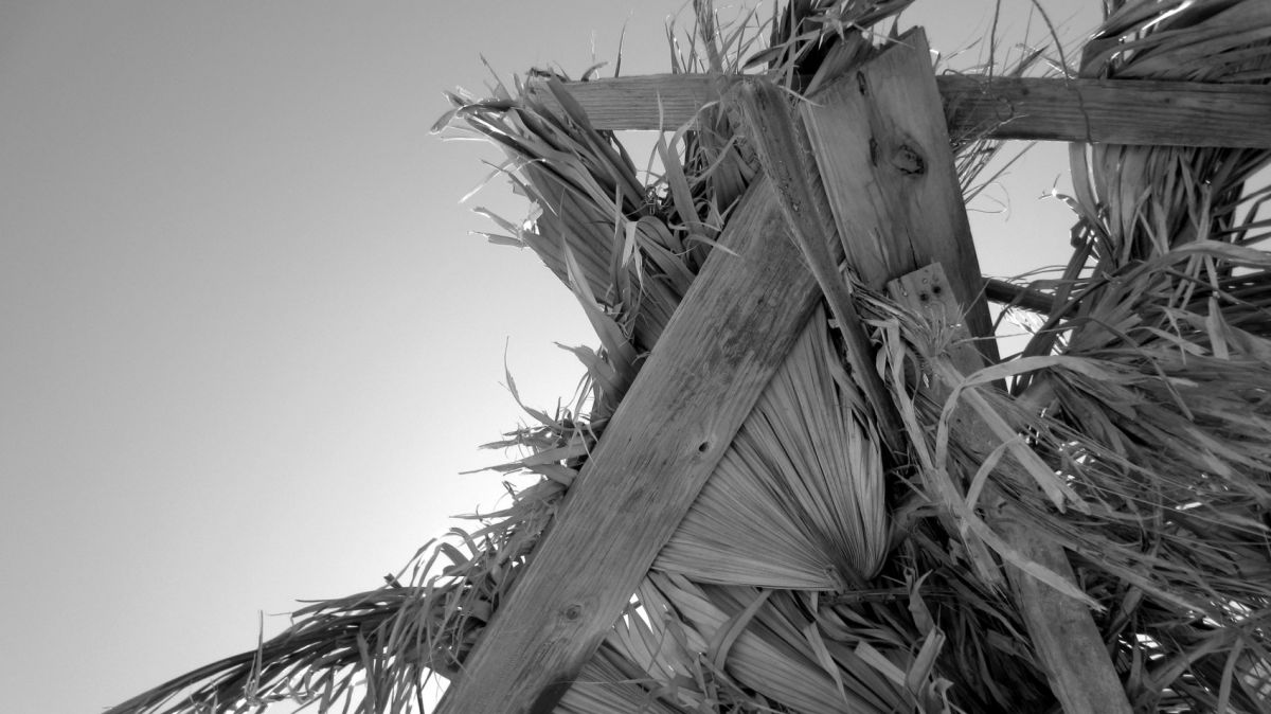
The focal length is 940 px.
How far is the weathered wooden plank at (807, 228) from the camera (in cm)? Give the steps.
Endpoints: (753, 77), (892, 452)
Actual span: about 22.1 cm
Apparent span = sqrt((892 - 753)^2 + (452 - 77)^2) = 400 px
Depth = focal length * actual span / apparent span = 940 * 22.1 / 400 = 51.9 cm
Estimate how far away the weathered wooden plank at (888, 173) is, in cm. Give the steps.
Endpoints: (900, 37), (985, 362)
Actual span: about 18.9 cm
Apparent span = sqrt((985 - 900)^2 + (362 - 37)^2) = 336 px
Depth = focal length * actual span / apparent span = 940 * 18.9 / 336 = 52.9 cm
